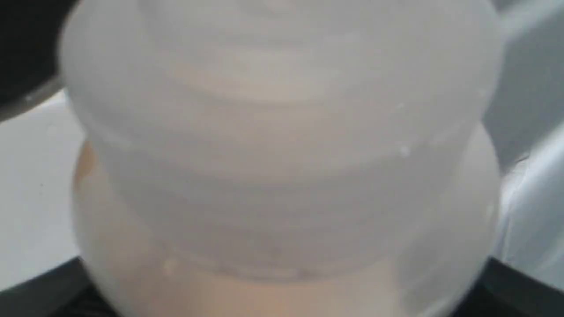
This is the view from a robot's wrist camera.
3D distance between point (167, 35) and point (54, 253): 186mm
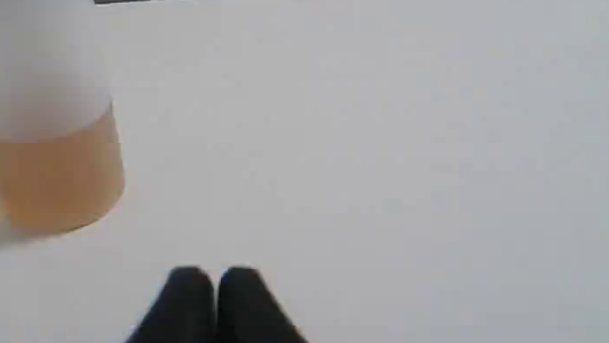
3D distance between the bottle @ (31, 55) and point (173, 5): 326mm
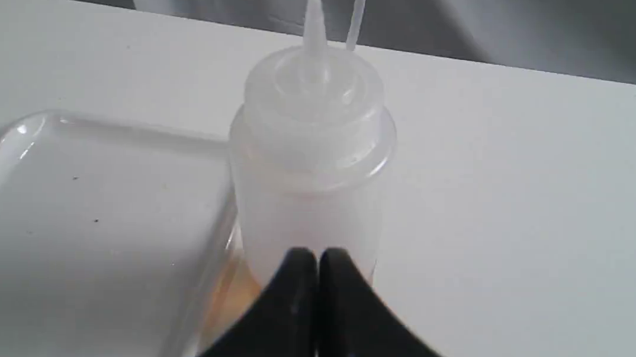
3D distance between point (132, 272) and the squeeze bottle @ (312, 153): 192mm
